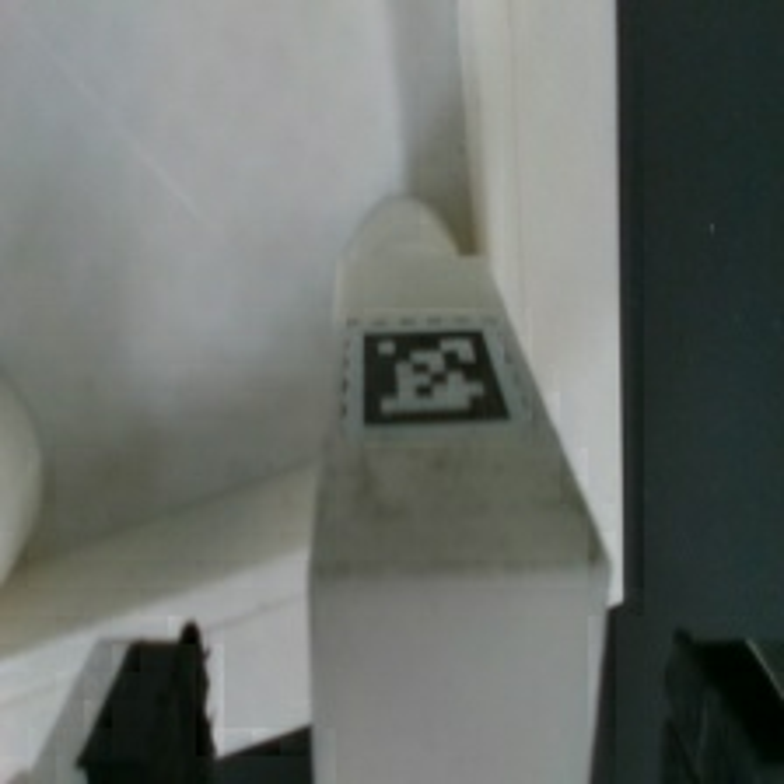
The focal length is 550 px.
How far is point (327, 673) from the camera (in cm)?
6.0
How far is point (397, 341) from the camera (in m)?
0.093
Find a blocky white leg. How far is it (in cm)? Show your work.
Pixel: (449, 526)
Edges: (320, 490), (582, 490)
Apparent span = 582 - 320 = 262 px
True span ~ 3.1 cm
Depth = focal length * true span / apparent span = 550 * 3.1 / 262 = 6.5 cm
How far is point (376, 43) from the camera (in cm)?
13.2
